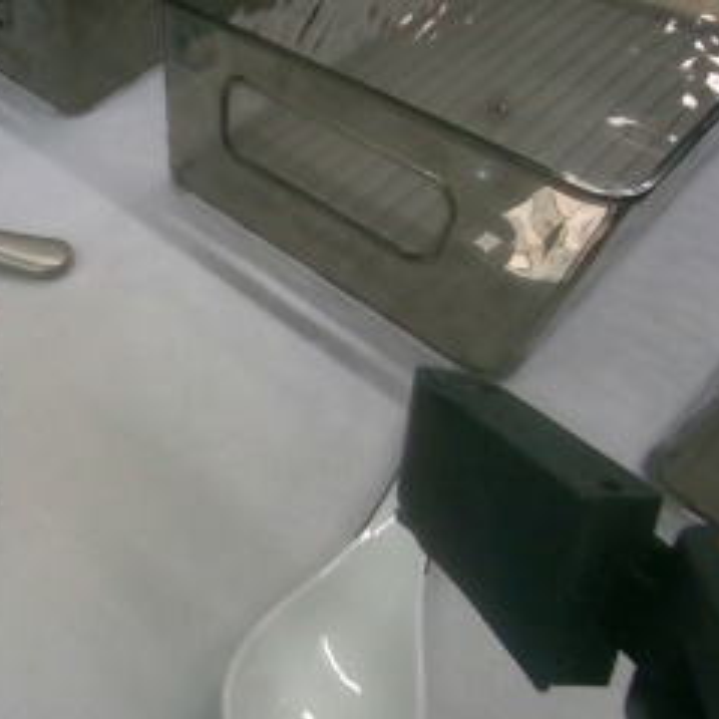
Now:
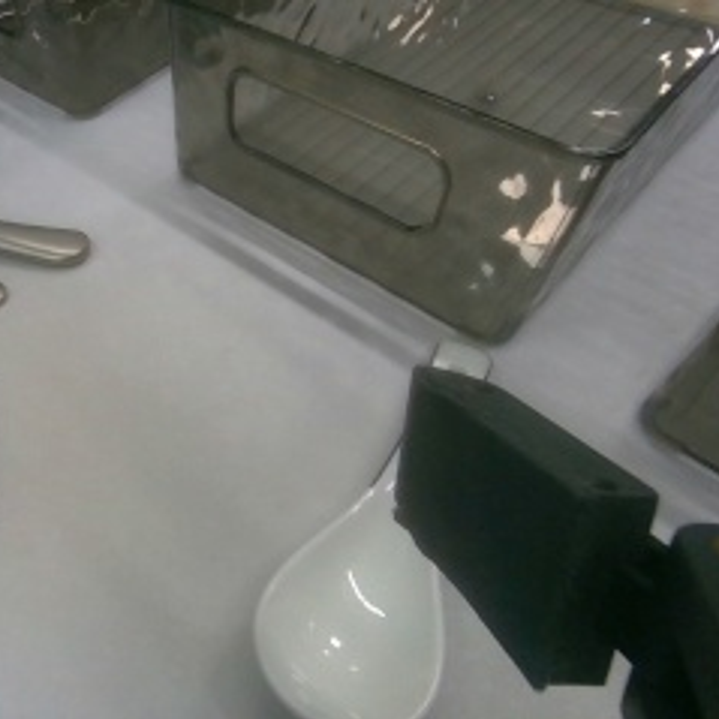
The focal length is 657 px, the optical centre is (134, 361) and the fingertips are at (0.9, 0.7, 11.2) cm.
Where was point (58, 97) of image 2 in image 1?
[48, 92]
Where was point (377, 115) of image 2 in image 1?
[376, 135]
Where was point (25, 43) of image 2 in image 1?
[14, 32]
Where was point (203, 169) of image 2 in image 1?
[194, 177]
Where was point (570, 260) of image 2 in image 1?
[579, 294]
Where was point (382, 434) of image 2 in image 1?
[373, 477]
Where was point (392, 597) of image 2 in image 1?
[368, 664]
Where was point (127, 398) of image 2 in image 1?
[106, 425]
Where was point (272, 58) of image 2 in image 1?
[267, 67]
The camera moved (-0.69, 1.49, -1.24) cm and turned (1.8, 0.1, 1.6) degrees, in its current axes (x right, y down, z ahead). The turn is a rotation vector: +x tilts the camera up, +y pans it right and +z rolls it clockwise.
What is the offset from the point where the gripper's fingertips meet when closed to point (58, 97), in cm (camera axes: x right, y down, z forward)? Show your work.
Same point in image 1: (48, 92)
Lens distortion: small
Corrected for the turn = (48, 92) rotated by (-1.8, -0.1, -1.6) degrees = (41, 118)
Shift in y = 118 - 97 = 21 px
Pixels from centre = 118 - 361 = -243 px
Depth = (focal length * move down - pixels from centre * move ahead) / shift = (657 * 1.49 - (-243) * (-1.24)) / 21 = (978.93 - 301.32) / 21 = 677.61 / 21 = 32.3 cm
Right of the camera = (x - centre x) * depth / focal length = (58 - 134) * 32.3 / 657 = -3.7 cm
Down from the camera = (y - centre y) * depth / focal length = (97 - 361) * 32.3 / 657 = -13.0 cm
Offset = (right, down, depth) - fingertips = (-3.7, -13.0, 32.3) - (0.9, 0.7, 11.2) = (-4.6, -13.7, 21.1) cm
If I closed now, would that point be between the fingertips? no
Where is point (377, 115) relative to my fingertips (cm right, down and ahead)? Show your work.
Same point in image 1: (376, 135)
Lens distortion: small
Corrected for the turn = (376, 135) rotated by (-1.8, -0.1, -1.6) degrees = (366, 151)
Shift in y = 151 - 115 = 36 px
Pixels from centre = 151 - 361 = -210 px
Depth = (focal length * move down - pixels from centre * move ahead) / shift = (657 * 1.49 - (-210) * (-1.24)) / 36 = (978.93 - 260.4) / 36 = 718.53 / 36 = 20.0 cm
Right of the camera = (x - centre x) * depth / focal length = (377 - 134) * 20.0 / 657 = 7.4 cm
Down from the camera = (y - centre y) * depth / focal length = (115 - 361) * 20.0 / 657 = -7.5 cm
Offset = (right, down, depth) - fingertips = (7.4, -7.5, 20.0) - (0.9, 0.7, 11.2) = (6.5, -8.2, 8.8) cm
If I closed now, would that point be between the fingertips? no
